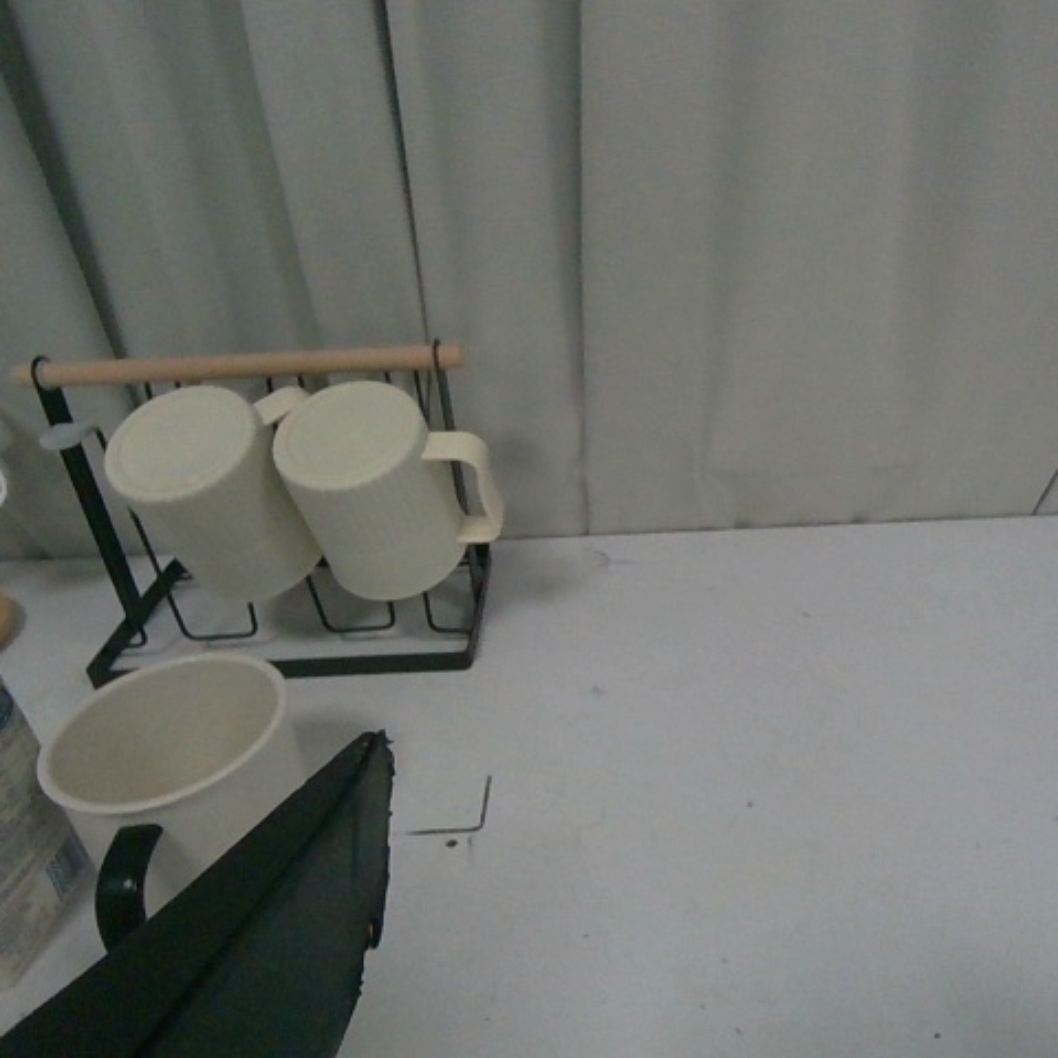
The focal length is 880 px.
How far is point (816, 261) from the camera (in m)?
0.524
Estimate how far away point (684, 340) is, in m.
0.550
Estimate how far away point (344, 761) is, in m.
0.090
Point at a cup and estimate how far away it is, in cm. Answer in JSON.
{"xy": [360, 461], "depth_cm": 42.5}
